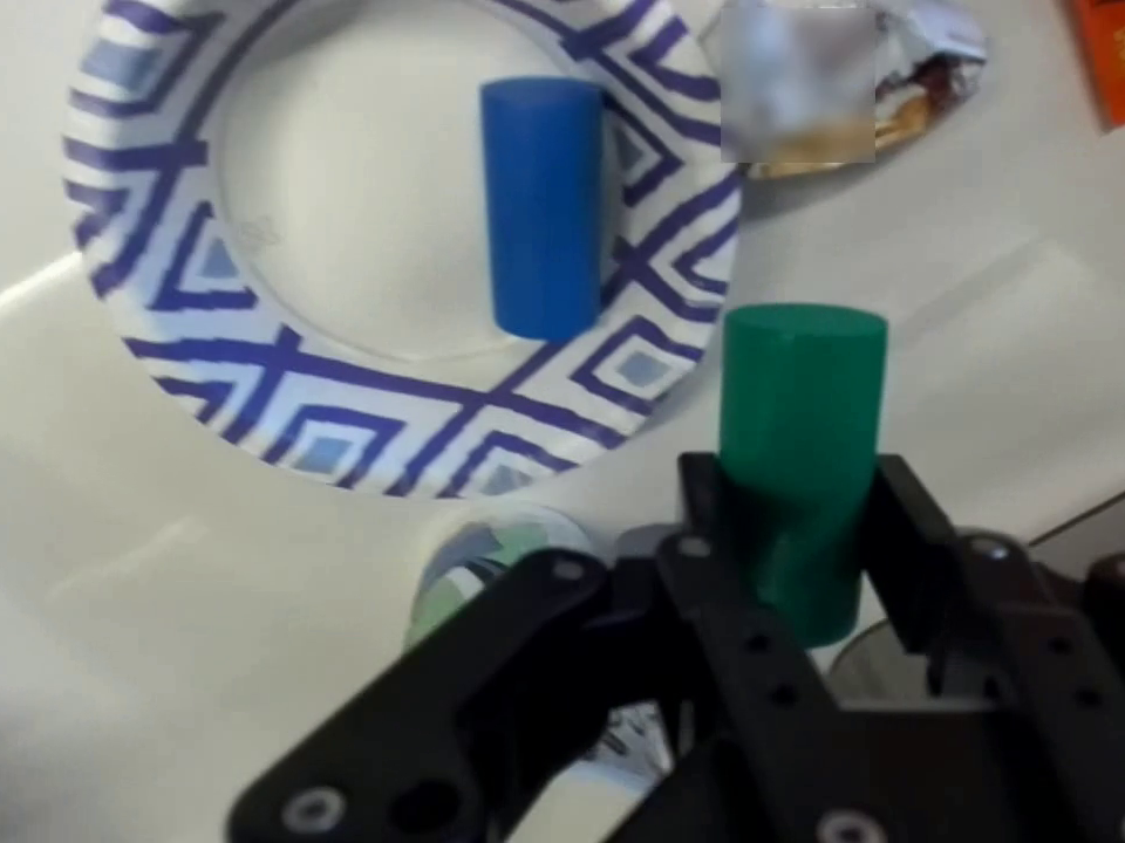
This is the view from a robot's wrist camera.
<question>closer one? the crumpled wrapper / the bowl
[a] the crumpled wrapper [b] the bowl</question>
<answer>[a]</answer>
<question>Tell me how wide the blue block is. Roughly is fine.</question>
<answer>3 cm.</answer>
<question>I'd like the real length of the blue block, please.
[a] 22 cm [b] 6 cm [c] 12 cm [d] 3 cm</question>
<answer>[b]</answer>
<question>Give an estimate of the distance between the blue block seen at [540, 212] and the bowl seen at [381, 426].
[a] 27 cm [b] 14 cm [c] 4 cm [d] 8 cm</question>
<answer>[d]</answer>
